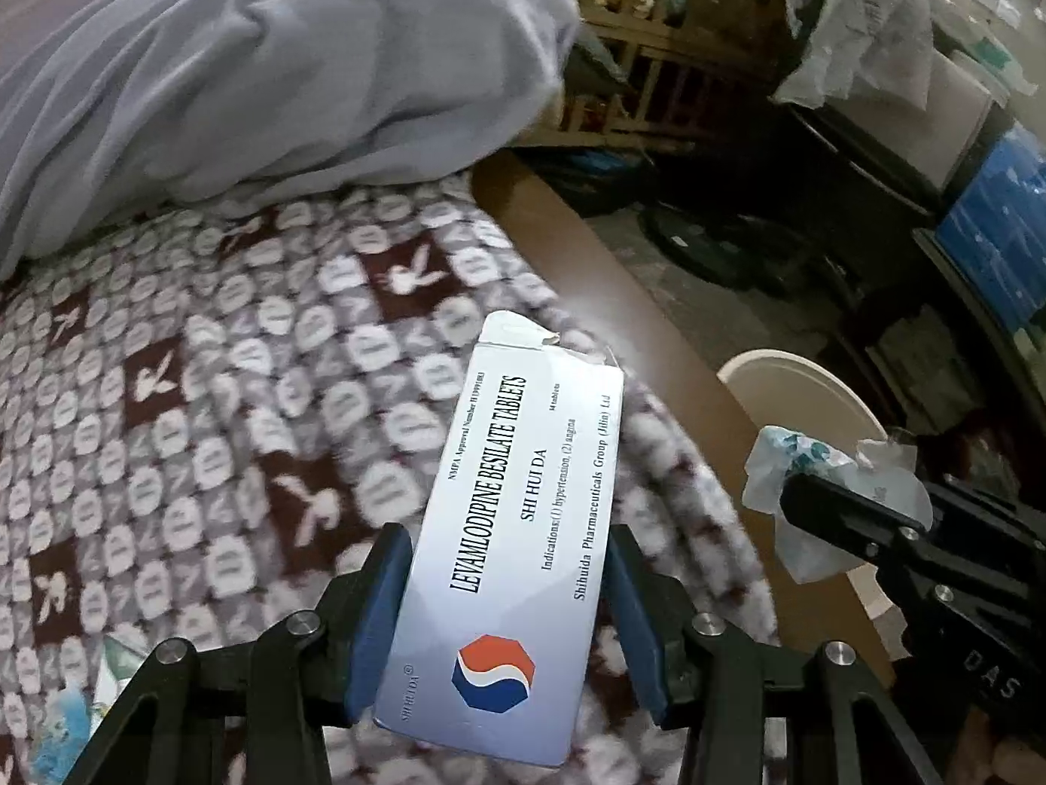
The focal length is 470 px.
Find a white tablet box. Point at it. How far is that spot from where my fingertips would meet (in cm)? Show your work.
Where the fingertips would meet: pixel (503, 547), depth: about 13.1 cm
White tablet box: pixel (512, 537), depth: about 10.5 cm
Forward = object depth - fingertip depth = 10.5 - 13.1 = -2.6 cm
Right of the fingertips: about 0.2 cm
Down from the fingertips: about -0.9 cm
Straight-line distance = sqrt(forward^2 + right^2 + down^2) = sqrt((-2.6)^2 + 0.2^2 + (-0.9)^2) = 2.8 cm
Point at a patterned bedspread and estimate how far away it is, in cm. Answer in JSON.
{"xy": [173, 424], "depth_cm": 20.6}
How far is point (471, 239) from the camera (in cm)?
25.8
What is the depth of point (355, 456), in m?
0.196
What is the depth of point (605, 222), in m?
1.083
